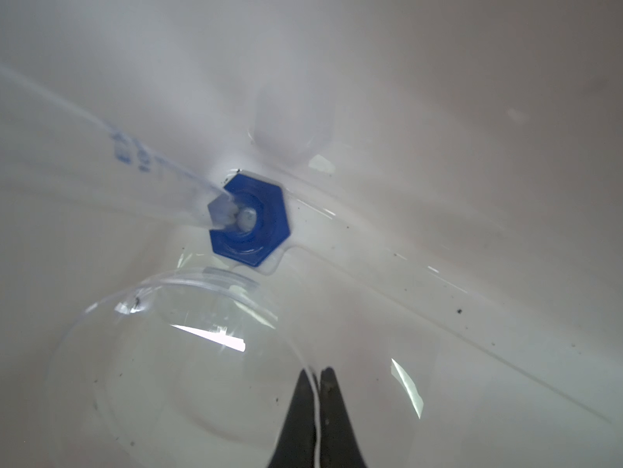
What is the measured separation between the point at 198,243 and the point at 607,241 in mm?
200

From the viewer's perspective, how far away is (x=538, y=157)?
127 millimetres

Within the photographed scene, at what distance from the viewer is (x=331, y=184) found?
0.13 m

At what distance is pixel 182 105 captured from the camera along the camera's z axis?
142 mm

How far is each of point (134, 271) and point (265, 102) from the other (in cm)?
10.9

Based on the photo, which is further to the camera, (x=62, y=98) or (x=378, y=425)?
(x=62, y=98)

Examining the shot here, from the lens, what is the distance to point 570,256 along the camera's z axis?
0.12 meters

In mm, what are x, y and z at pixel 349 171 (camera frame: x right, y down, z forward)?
(19, -30, 133)

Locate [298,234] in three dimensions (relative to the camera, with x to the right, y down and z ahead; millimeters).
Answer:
(-6, 1, 133)

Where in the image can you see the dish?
(169, 365)

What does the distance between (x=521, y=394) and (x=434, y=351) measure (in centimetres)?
4.4

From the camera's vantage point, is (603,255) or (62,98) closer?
(603,255)

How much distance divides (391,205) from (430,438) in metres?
0.11

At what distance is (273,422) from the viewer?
0.13m

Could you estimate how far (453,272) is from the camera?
0.13m

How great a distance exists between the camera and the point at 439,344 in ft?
0.41

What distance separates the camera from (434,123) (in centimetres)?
13.1
